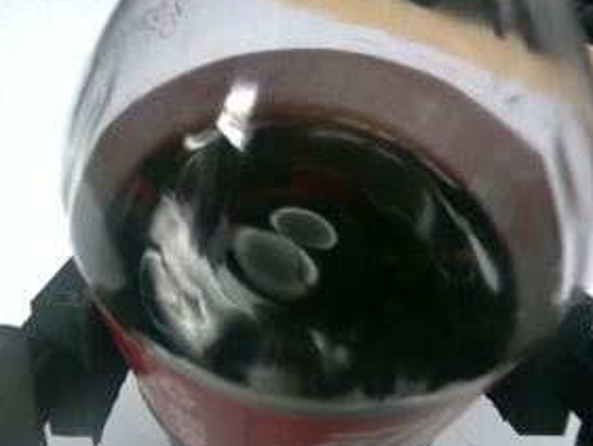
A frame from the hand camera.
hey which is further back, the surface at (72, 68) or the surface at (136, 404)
surface at (72, 68)

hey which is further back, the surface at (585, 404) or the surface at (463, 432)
surface at (463, 432)

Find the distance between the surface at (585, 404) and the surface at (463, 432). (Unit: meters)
0.078

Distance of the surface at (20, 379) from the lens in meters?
0.057

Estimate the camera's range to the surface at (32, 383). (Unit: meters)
0.057

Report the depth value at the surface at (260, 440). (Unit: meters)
0.066

